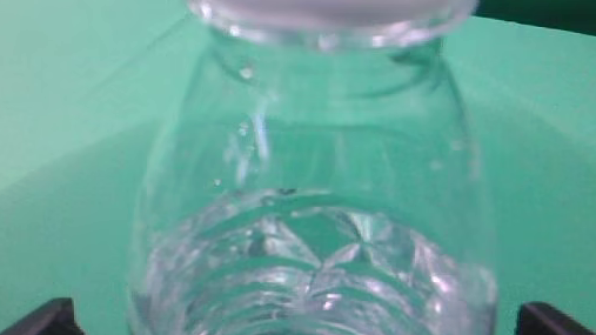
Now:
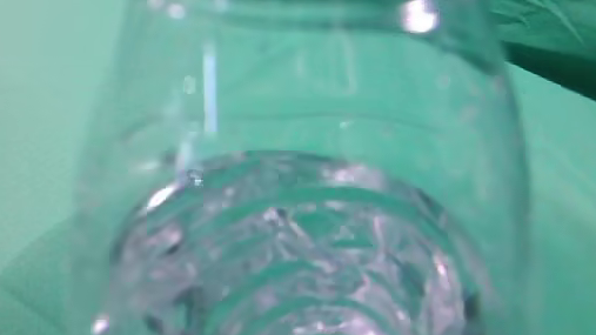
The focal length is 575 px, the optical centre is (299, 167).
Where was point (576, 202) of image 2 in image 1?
[474, 96]
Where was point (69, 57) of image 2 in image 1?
out of view
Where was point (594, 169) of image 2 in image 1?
[486, 67]
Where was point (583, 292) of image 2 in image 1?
[494, 164]
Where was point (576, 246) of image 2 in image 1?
[481, 130]
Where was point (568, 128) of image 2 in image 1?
[456, 40]
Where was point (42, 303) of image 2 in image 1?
out of view
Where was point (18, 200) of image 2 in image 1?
out of view
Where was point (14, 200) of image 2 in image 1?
out of view
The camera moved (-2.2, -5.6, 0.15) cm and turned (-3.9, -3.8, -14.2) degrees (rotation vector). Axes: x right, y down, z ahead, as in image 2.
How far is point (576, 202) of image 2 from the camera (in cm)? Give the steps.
Same point in image 1: (474, 96)
Lens distortion: small
With the camera's turn undone = (474, 96) rotated by (3.9, 3.8, 14.2) degrees = (535, 106)
Shift in y = 106 - 202 = -96 px
Pixels from centre = 106 - 167 = -61 px
Depth = (focal length * move down - pixels from centre * move ahead) / shift = (575 * (-5.6) - (-61) * 0.15) / (-96) = (-3220 - (-9.15)) / (-96) = -3210.85 / (-96) = 33.4 cm
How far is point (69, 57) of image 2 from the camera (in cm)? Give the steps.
Same point in image 1: out of view, so can't triangulate
Depth by eye ~ 36.1 cm
